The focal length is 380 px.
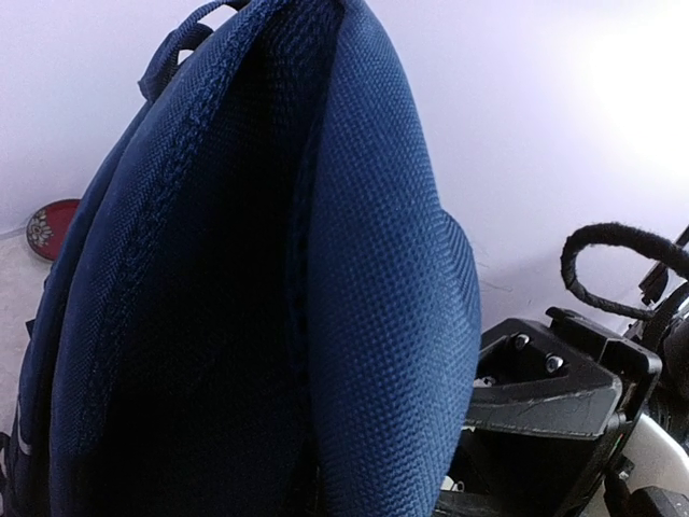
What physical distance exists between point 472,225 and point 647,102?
395 mm

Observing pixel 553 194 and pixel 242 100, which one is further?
pixel 553 194

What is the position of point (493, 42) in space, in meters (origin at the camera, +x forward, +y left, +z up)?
(0.548, -0.255, 0.373)

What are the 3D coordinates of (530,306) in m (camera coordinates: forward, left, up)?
(0.656, -0.348, -0.089)

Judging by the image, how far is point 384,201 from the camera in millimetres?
65

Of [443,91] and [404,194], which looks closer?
[404,194]

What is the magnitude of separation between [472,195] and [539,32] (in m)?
0.321

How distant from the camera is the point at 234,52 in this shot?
0.239ft

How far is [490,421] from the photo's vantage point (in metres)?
0.096

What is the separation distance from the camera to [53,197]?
498mm

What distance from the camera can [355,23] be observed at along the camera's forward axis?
0.070 meters

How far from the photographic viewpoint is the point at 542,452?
11.6 centimetres

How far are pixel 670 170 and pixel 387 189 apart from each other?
66.2 centimetres

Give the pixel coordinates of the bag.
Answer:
(269, 323)

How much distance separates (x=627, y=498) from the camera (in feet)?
0.317

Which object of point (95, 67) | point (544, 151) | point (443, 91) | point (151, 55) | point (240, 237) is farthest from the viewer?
point (443, 91)

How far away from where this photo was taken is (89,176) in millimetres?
540

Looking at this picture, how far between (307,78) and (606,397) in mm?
127
